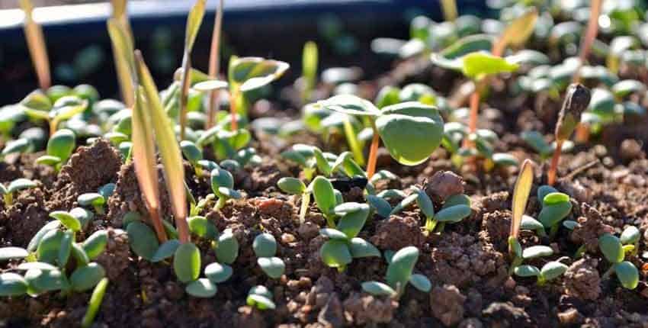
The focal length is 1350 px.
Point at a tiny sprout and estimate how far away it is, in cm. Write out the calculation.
Position in the image: (568, 122)
Opposite edges: (547, 182), (581, 85)
Apparent span = sqrt((581 - 547)**2 + (182 - 85)**2) = 103 px
Actual span ~ 2.1 cm
Depth = focal length * actual span / apparent span = 1350 * 2.1 / 103 = 27.5 cm
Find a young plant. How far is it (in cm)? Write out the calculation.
Position in the image: (164, 146)
Opposite edges: (136, 50), (187, 241)
Apparent span = sqrt((187 - 136)**2 + (241 - 50)**2) = 198 px
Actual span ~ 3.5 cm
Depth = focal length * actual span / apparent span = 1350 * 3.5 / 198 = 23.9 cm
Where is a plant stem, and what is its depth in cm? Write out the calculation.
Position in the image: (373, 152)
Opposite edges: (370, 178), (375, 124)
Apparent span = sqrt((375 - 370)**2 + (178 - 124)**2) = 54 px
Actual span ~ 1.1 cm
Depth = focal length * actual span / apparent span = 1350 * 1.1 / 54 = 27.5 cm
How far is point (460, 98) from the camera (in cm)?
36.1
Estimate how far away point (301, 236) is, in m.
0.26
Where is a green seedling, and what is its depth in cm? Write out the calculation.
Position in the image: (395, 128)
Opposite edges: (319, 102), (439, 143)
Apparent span = sqrt((439 - 319)**2 + (143 - 102)**2) = 127 px
Actual span ~ 2.4 cm
Depth = focal length * actual span / apparent span = 1350 * 2.4 / 127 = 25.5 cm
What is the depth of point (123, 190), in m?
0.26
